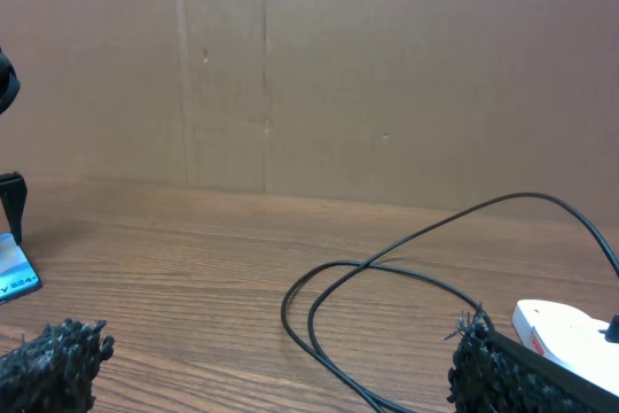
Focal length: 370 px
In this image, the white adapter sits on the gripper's right.
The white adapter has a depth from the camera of 28.8 centimeters.
